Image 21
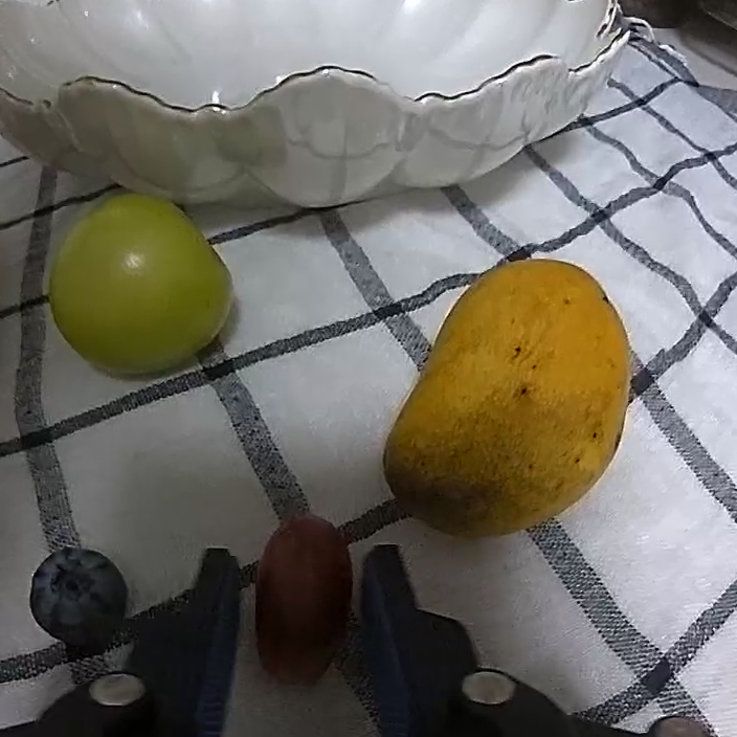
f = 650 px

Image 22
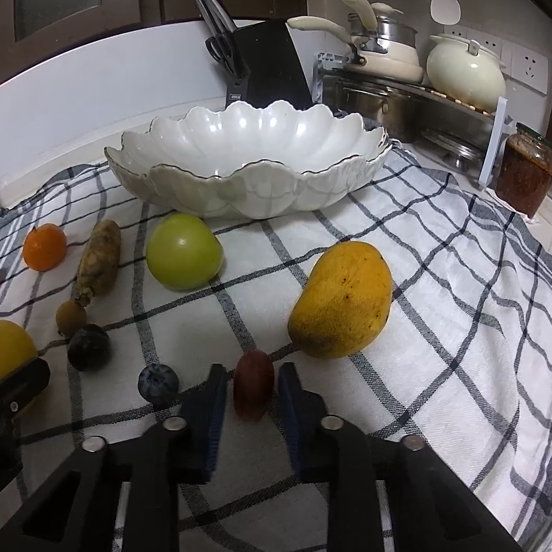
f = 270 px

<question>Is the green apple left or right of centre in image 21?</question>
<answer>left</answer>
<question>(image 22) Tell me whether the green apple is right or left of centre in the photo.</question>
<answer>left</answer>
